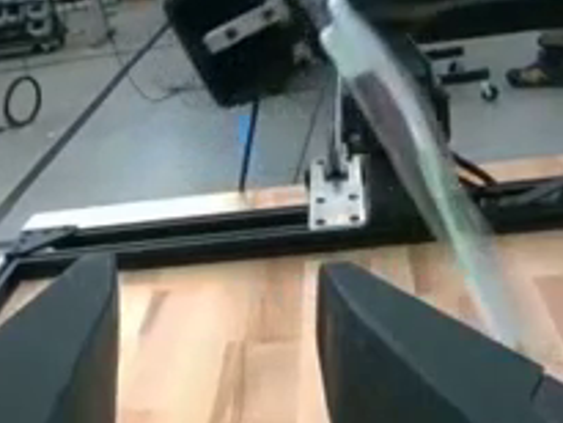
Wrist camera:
Where along the depth axis is the surface at (210, 17), counting from the camera?
0.38 m

The surface at (495, 190) — depth?
0.68 m

Let me know the depth of the surface at (344, 418).
0.10 m

Do you think the surface at (281, 267) or the surface at (278, 374) is closer to the camera?
the surface at (278, 374)

